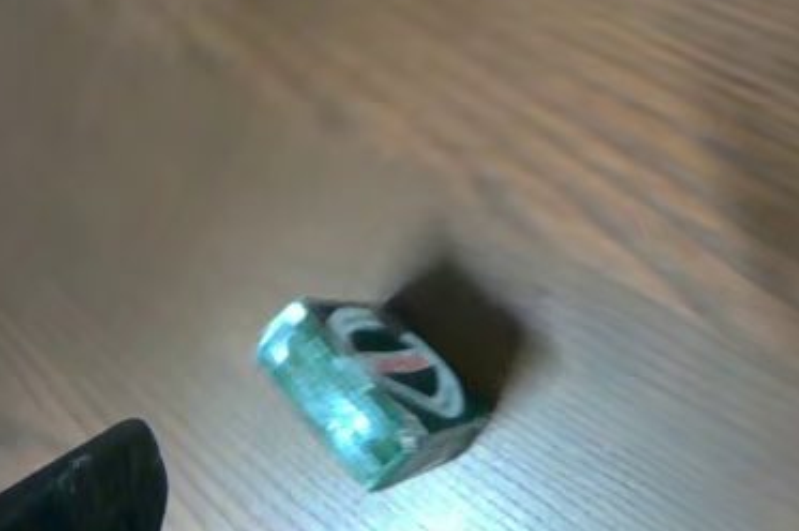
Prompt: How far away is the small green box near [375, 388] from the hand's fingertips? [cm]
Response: 12.1 centimeters

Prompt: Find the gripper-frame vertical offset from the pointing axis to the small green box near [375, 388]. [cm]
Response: 6.4 centimeters down

